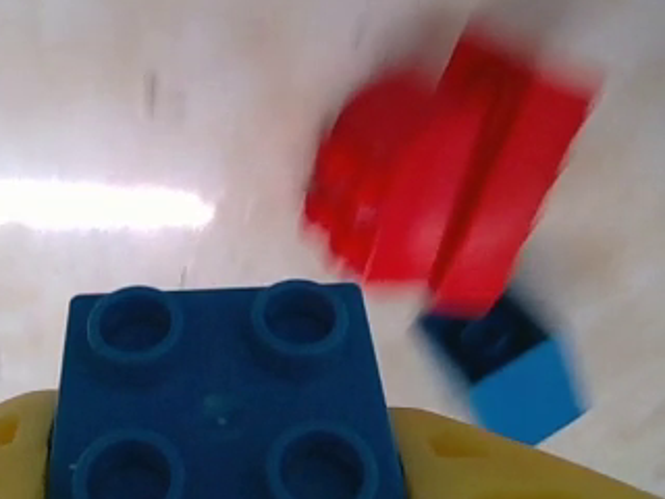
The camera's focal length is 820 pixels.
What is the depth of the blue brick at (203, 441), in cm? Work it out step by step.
True size ≈ 3.3 cm
Edge pixels: (50, 449), (392, 433)
Size in the image = √((392 − 50)² + (449 − 433)²) = 342 px
Distance from the camera = focal length × true size ÷ size in the image = 820 × 3.3 ÷ 342 = 7.9 cm
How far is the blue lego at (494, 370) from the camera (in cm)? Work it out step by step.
True size ≈ 2.8 cm
Edge pixels: (462, 392), (549, 335)
Size in the image = √((549 − 462)² + (392 − 335)²) = 104 px
Distance from the camera = focal length × true size ÷ size in the image = 820 × 2.8 ÷ 104 = 22.1 cm
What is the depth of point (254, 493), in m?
0.073
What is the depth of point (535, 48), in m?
0.218
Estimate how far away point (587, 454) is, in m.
0.305
